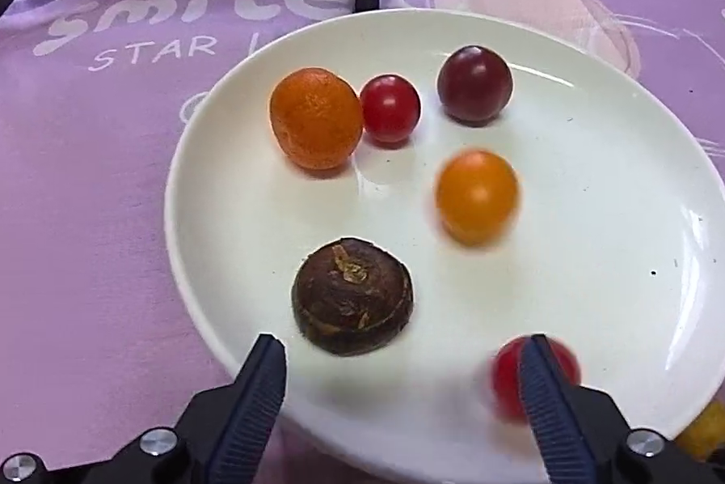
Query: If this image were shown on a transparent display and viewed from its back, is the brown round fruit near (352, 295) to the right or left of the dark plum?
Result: Right.
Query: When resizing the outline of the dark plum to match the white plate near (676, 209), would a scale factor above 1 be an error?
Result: No.
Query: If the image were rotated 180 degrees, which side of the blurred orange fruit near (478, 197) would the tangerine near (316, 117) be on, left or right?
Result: Right.
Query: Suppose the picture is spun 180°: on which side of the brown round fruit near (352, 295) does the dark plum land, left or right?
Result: Left.
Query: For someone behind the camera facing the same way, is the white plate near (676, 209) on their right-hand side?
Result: Yes.
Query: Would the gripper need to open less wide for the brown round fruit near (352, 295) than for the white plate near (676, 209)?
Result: Yes.
